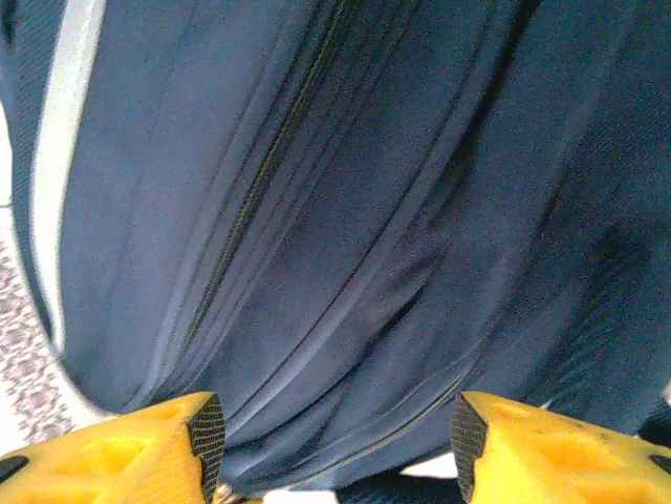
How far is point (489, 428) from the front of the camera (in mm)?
73

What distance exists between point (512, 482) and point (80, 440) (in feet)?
0.23

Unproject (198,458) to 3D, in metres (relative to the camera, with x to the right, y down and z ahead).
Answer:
(-0.027, 0.039, 0.080)

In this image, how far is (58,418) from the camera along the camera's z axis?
2.299ft

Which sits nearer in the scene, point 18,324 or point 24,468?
point 24,468

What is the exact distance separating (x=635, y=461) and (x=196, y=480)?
7.5 centimetres

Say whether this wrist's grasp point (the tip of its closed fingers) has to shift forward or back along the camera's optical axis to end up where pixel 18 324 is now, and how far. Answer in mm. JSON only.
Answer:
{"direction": "forward", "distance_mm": 634}

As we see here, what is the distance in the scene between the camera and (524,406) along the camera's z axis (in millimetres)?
80

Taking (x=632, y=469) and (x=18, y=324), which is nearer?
(x=632, y=469)

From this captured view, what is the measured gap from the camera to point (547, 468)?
0.198 feet

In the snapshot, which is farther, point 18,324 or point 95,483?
point 18,324

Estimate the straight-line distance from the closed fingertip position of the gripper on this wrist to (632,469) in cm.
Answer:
5.5

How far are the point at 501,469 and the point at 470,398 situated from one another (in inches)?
0.70

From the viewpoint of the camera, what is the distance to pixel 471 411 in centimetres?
8.1

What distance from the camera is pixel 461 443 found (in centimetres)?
8.8

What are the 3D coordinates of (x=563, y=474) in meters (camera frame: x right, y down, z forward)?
(0.033, 0.032, 0.060)

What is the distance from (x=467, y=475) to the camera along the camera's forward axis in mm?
85

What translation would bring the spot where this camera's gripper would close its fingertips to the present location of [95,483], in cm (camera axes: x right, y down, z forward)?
(-3.5, -0.3, -3.4)

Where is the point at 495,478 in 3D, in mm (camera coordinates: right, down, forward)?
(27, 38, 70)

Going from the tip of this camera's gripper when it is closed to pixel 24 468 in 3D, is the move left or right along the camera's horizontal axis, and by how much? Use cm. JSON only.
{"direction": "left", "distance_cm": 4.8}

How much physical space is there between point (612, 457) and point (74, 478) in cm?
8.1

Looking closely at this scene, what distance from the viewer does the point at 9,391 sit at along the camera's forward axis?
26.79 inches

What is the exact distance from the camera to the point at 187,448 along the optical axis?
7.5 cm

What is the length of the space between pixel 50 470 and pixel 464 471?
0.07m
